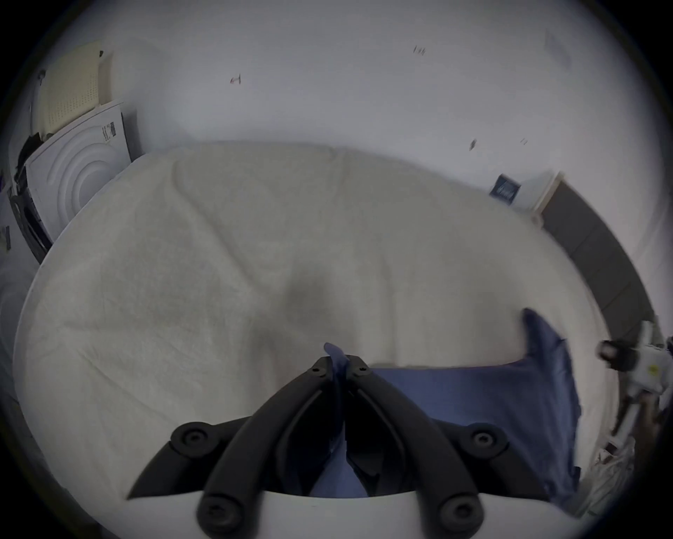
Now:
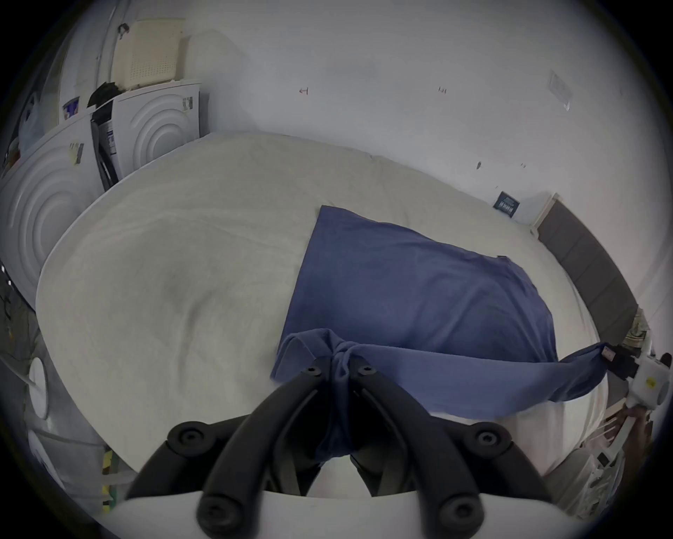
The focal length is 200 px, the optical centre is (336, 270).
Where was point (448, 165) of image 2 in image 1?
[434, 148]
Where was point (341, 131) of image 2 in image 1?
[289, 123]
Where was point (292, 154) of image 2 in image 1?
[212, 175]
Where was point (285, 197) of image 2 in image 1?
[171, 286]
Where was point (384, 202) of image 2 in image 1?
[346, 244]
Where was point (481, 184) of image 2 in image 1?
[475, 168]
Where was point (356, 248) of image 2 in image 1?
hidden
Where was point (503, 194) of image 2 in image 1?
[501, 177]
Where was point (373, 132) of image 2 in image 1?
[331, 116]
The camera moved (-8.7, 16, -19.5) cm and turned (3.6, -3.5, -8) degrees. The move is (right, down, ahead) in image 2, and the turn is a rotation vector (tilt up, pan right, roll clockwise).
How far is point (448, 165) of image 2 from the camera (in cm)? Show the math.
Same point in image 1: (434, 148)
Lens distortion: too large to triangulate
Depth: about 85.5 cm
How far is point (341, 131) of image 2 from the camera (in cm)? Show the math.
Same point in image 1: (289, 123)
Lens distortion: too large to triangulate
Depth: about 85.7 cm
